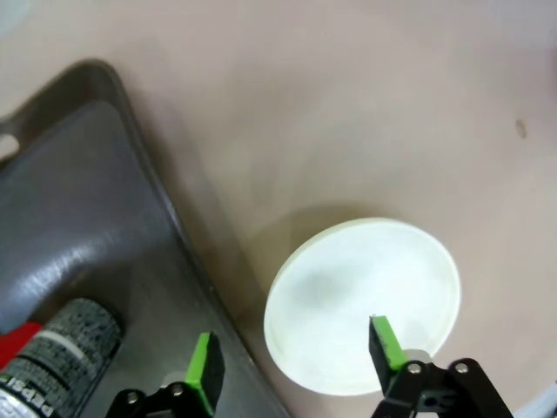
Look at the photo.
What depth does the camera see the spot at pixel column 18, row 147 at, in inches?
6.5
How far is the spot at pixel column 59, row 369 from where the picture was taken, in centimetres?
12.4
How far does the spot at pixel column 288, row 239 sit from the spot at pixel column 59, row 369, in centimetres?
15.7
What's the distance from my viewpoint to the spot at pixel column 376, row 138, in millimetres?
181
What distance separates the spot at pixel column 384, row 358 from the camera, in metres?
0.104
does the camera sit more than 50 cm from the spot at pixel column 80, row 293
no
